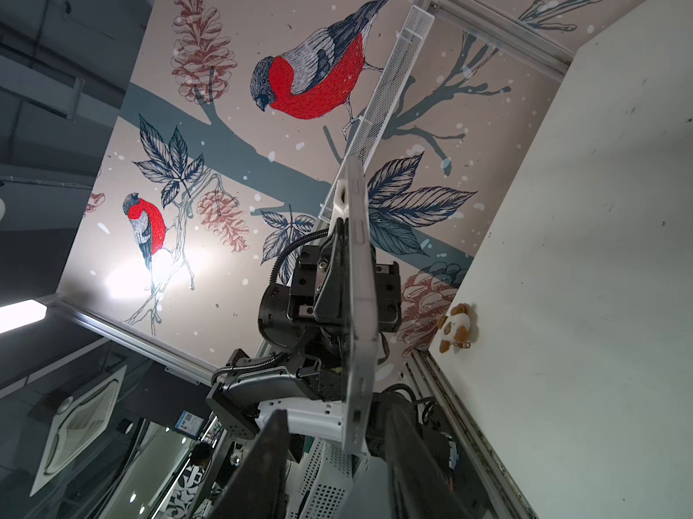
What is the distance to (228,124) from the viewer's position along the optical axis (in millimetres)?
727

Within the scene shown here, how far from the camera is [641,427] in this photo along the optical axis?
27.1cm

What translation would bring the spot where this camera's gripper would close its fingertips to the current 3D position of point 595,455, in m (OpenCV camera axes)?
(0.245, 0.129, 0.200)

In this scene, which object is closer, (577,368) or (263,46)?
(577,368)

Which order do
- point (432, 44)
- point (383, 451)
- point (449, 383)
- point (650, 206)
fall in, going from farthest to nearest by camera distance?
point (432, 44) > point (449, 383) > point (383, 451) > point (650, 206)

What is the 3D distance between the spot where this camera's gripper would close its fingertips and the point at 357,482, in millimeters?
820

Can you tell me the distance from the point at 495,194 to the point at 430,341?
0.390 metres

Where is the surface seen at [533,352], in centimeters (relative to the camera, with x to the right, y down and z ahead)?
(25.8, 12.1, 41.7)

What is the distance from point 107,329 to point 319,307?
868 mm

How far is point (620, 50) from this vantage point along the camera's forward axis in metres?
0.507

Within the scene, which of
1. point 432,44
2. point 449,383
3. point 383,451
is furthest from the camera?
point 432,44

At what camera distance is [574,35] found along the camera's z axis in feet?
2.042

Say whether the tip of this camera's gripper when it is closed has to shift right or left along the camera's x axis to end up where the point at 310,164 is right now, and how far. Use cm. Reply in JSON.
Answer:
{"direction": "left", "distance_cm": 8.9}

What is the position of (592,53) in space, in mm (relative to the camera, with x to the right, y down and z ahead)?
(477, -376, 580)

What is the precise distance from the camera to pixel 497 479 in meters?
0.390

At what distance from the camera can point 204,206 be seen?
2.484 feet

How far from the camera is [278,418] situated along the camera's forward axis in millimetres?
87

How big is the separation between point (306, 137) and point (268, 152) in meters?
0.102

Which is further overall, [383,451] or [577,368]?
[383,451]

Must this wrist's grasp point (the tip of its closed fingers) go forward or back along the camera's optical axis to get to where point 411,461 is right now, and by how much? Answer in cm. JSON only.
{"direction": "back", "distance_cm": 2.3}

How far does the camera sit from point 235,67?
27.85 inches

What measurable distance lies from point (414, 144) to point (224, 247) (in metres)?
0.550

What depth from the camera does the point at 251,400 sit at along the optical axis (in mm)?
445

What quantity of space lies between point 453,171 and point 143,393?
1.020 m

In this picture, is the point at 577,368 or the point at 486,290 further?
the point at 486,290

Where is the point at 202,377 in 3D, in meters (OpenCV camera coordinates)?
(-0.403, 0.310, 0.808)

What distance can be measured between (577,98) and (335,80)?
502 millimetres
